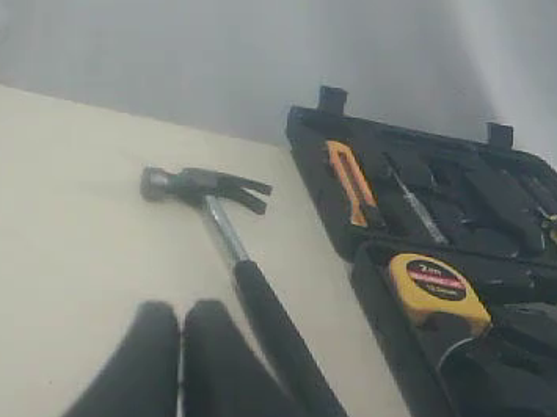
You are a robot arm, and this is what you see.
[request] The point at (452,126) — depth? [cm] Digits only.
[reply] 72.3
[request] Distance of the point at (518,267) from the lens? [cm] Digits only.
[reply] 51.9
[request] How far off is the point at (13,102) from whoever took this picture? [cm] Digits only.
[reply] 57.0
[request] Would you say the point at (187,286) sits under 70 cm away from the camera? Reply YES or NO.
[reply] YES.
